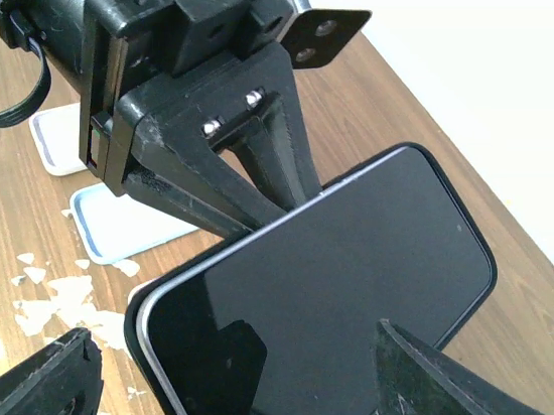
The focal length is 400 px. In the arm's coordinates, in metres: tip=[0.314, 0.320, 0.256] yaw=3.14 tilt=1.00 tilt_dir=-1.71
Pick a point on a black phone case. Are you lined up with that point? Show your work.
Black phone case: pixel (188, 266)
Spot straight below the gripper: (225, 359)
Error right in the picture: about -0.012 m
Error up in the picture: about 0.024 m
Picture right, in the arm's axes = (cos(yaw), sin(yaw)) = (cos(3.14), sin(3.14)) = (-1.000, 0.002)
Picture up, in the arm's axes = (-sin(yaw), cos(yaw)) = (-0.002, -1.000)
Move = error right * picture right + error up * picture up = -0.012 * (-1.000, 0.002) + 0.024 * (-0.002, -1.000) = (0.012, -0.024) m
Goal = tip + move = (0.314, 0.320) + (0.012, -0.024) = (0.326, 0.296) m
Length of the move = sqrt(0.012^2 + (-0.024)^2) = 0.027 m
Lined up (within 0.02 m)? 0.027 >= 0.02, so no
